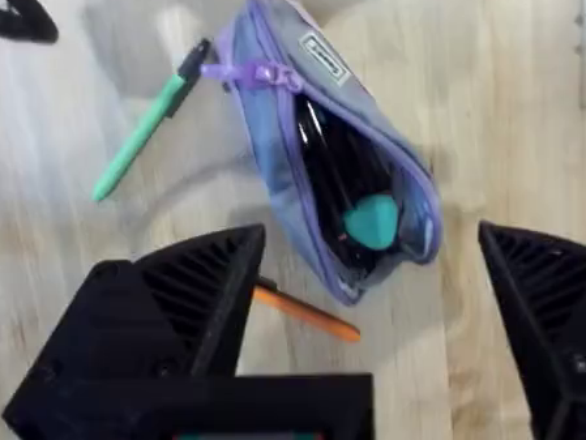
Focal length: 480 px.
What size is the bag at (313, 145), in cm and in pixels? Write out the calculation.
True size ≈ 21.0 cm
Opposite edges: (225, 31), (402, 260)
Size in pixels = √((402 − 225)² + (260 − 31)²) = 289 px
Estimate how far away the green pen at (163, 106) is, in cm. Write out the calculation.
True size ≈ 14.4 cm
Opposite edges: (97, 200), (209, 43)
Size in pixels = √((209 − 97)² + (200 − 43)²) = 193 px
Depth = focal length × true size / size in pixels = 480 × 14.4 / 193 = 35.8 cm
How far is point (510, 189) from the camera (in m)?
0.409
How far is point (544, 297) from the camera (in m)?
0.141
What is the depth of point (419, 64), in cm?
38.2
